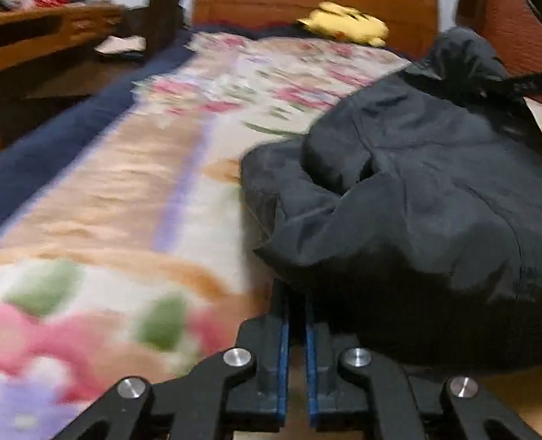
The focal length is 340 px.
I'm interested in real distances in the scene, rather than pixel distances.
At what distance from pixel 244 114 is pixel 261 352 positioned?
1.774 feet

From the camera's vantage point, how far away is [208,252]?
270 millimetres

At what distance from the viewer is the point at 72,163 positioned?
378mm

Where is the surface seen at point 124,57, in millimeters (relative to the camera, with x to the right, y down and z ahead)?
(-643, -684, 1255)

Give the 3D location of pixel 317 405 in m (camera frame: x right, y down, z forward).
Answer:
(0.009, 0.041, 0.068)

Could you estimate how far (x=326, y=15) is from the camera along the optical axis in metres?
1.481

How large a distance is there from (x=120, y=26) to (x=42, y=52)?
2.396 feet

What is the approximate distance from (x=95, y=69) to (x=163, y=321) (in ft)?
4.458

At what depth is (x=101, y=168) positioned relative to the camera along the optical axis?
37.6cm

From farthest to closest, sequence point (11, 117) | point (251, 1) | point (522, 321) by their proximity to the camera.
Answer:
point (251, 1) > point (11, 117) > point (522, 321)

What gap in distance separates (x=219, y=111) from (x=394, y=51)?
1.420 meters

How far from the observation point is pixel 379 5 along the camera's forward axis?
5.276ft

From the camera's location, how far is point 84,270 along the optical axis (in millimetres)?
231

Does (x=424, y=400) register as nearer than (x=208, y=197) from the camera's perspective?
Yes

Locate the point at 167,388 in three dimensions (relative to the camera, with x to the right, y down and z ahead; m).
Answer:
(-0.025, 0.040, 0.071)

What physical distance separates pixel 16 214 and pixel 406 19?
2086 mm

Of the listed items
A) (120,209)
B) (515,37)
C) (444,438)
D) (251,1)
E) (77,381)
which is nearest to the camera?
(444,438)

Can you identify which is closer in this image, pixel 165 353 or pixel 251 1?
pixel 165 353

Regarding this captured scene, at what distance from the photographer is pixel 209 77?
0.830 m

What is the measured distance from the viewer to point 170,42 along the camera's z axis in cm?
127.4

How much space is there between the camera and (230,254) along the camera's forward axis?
0.888 ft

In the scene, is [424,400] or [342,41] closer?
[424,400]

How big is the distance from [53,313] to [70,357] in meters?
0.041
